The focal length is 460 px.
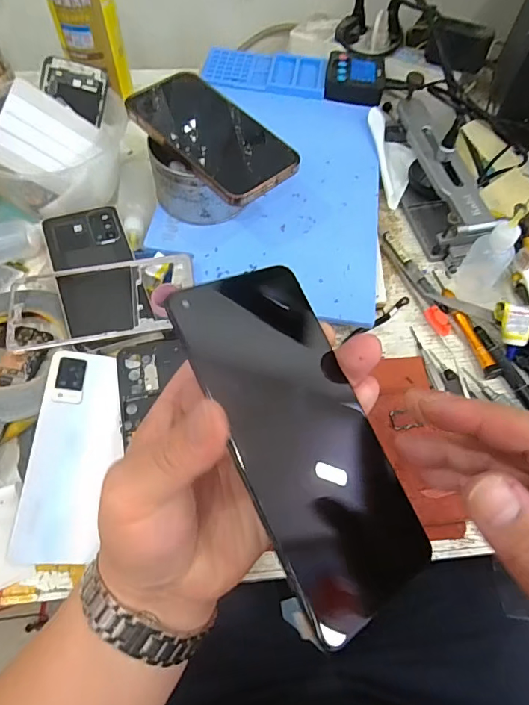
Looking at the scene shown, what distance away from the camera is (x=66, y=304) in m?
0.40

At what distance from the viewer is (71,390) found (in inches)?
14.14

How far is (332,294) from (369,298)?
0.03 m

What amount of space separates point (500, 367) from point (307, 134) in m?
0.33

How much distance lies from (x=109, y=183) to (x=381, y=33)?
0.41 m

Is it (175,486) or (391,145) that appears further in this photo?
(391,145)

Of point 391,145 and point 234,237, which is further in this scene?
point 391,145

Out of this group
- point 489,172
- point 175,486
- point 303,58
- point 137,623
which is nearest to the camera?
point 175,486

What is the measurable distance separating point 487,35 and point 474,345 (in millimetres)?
394

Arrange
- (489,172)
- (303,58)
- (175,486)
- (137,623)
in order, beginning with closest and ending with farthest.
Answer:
(175,486)
(137,623)
(489,172)
(303,58)

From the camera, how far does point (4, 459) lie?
13.91 inches

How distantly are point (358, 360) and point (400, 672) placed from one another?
376mm

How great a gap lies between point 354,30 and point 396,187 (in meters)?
0.27

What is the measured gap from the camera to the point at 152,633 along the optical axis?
0.719ft

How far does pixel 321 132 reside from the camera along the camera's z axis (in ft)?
1.72

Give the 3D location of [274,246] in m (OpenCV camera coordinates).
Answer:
(0.010, -0.102, 0.438)

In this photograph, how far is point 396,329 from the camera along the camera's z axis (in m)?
0.43

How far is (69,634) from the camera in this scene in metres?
0.23

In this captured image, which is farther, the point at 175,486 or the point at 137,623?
the point at 137,623

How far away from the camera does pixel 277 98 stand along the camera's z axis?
0.55 meters

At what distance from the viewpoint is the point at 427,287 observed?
44.5 centimetres

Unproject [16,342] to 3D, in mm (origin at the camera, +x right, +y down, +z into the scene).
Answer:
(-205, -8, 376)

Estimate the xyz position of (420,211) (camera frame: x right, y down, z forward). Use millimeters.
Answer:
(172, -155, 503)
